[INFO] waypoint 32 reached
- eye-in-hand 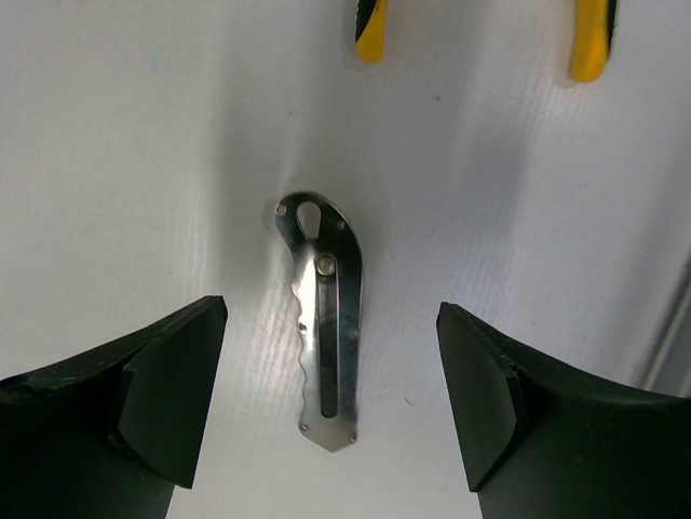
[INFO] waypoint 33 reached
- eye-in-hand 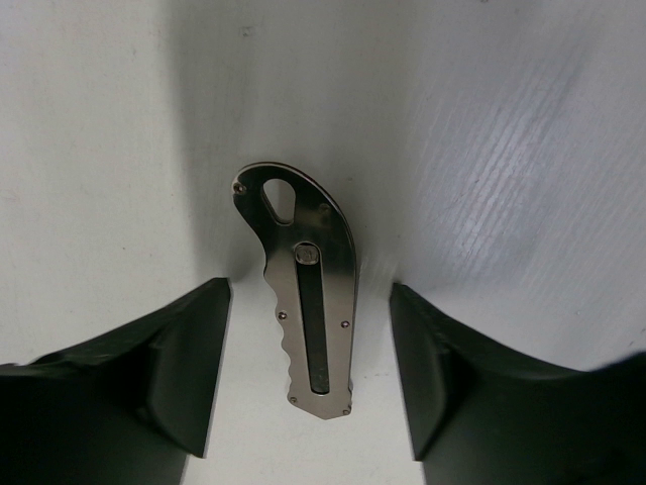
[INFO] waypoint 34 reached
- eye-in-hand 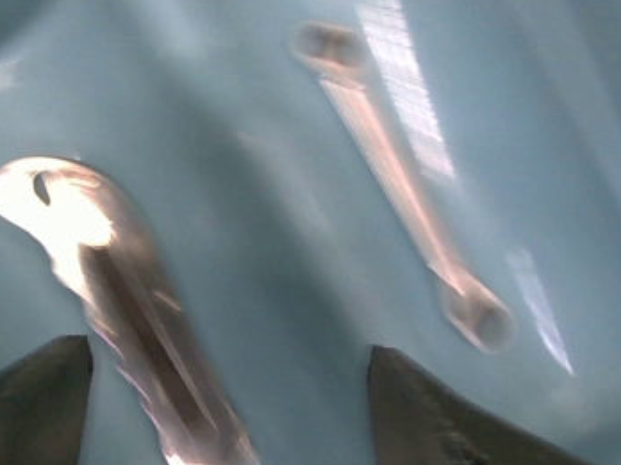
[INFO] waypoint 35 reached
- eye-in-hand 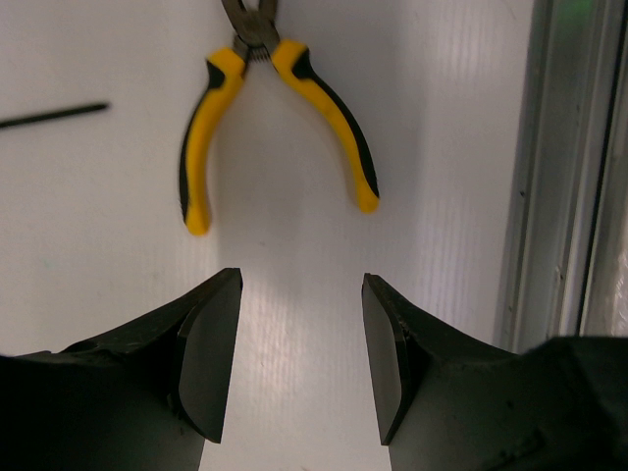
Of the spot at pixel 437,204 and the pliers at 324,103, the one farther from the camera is the spot at pixel 437,204.
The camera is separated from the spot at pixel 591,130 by 210 mm.
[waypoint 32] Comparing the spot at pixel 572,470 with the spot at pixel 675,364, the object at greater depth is the spot at pixel 675,364.
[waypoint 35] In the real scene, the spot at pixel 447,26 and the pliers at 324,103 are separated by 78 mm, point to point.
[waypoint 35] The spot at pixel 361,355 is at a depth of 225 mm.
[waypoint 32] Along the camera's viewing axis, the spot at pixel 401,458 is 223 mm out.
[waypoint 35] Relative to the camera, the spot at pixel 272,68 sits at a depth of 194 mm.
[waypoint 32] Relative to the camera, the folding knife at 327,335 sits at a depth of 197 mm.
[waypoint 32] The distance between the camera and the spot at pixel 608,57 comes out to 166 mm.
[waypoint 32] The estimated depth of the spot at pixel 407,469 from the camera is 224 mm.
